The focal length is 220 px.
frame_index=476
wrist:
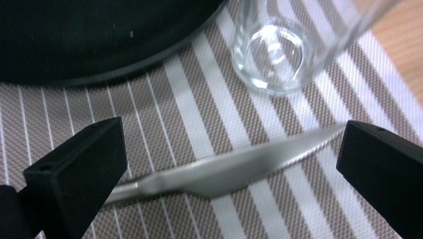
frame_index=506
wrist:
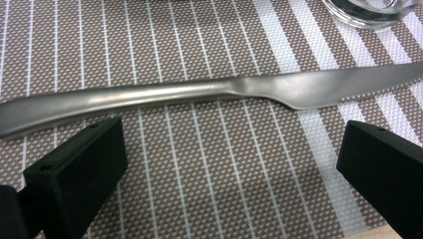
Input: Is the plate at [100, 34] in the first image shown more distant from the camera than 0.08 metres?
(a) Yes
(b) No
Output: a
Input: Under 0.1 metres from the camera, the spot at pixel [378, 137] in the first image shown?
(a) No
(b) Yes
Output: b
